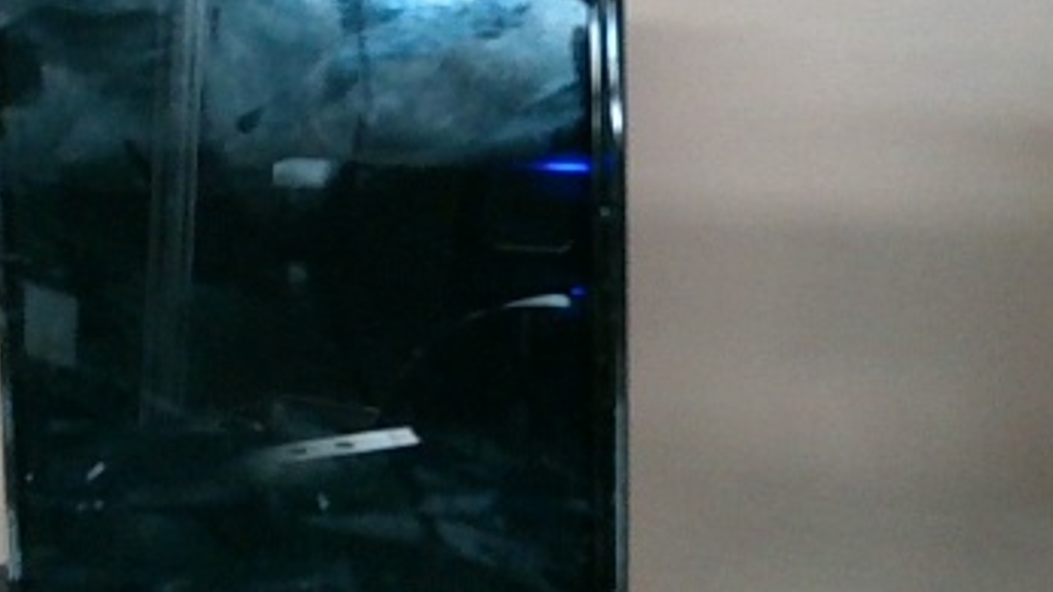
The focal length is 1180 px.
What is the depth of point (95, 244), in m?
0.133
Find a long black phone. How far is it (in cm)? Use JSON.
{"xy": [304, 44], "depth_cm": 12.8}
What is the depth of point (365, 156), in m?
0.128
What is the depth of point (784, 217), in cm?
25.1
